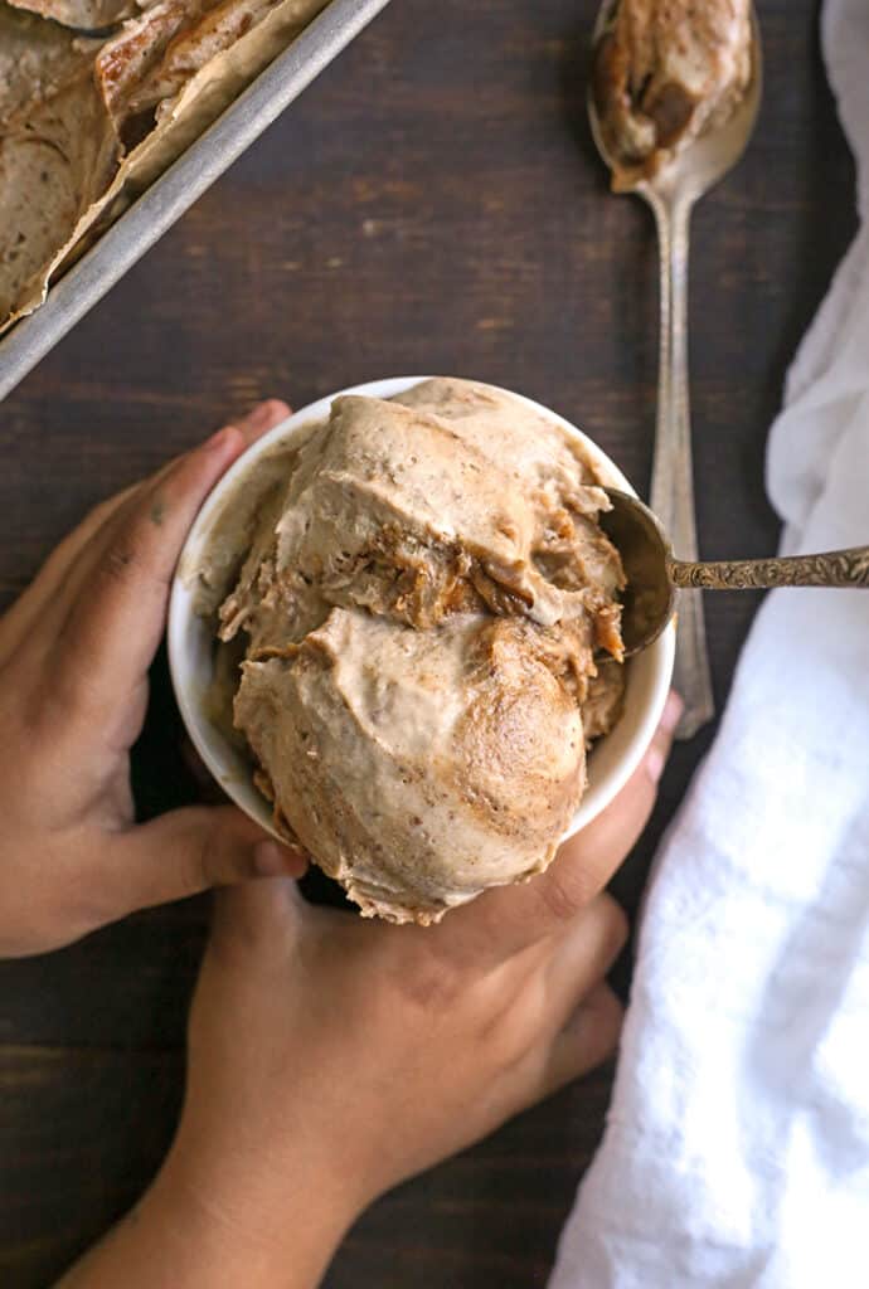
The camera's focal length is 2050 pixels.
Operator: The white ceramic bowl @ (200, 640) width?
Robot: 4.0 inches
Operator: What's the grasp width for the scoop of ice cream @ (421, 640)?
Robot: 3.0 inches
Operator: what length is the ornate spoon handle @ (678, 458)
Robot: 5.2 inches
